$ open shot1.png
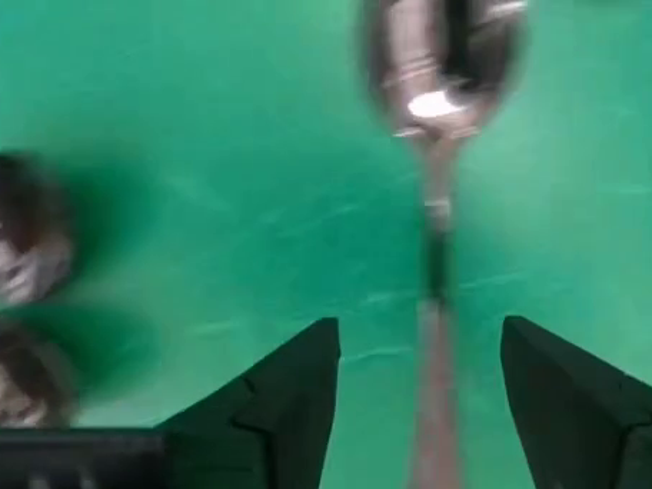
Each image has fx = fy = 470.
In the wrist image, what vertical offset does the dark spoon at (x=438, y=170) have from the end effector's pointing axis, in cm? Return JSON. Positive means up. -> {"up_cm": 3.2}
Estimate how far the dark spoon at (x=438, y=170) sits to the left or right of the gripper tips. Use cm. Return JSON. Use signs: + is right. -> {"right_cm": 0.8}
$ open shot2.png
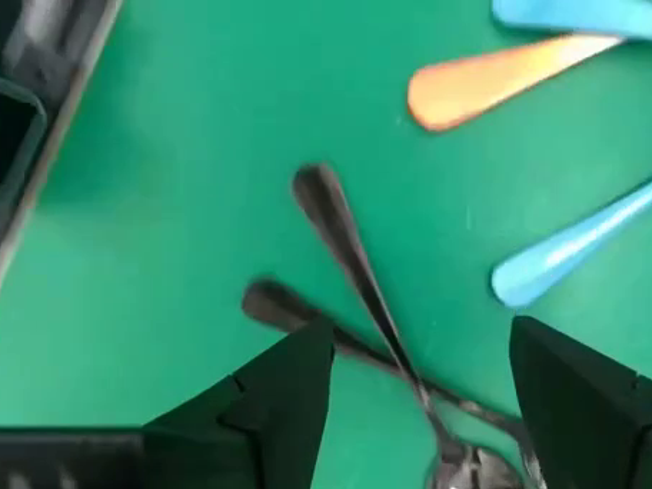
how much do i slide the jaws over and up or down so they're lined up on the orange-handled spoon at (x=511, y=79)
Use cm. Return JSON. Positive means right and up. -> {"right_cm": 3.9, "up_cm": 5.8}
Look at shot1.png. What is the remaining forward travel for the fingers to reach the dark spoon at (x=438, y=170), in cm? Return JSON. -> {"result_cm": 4.0}
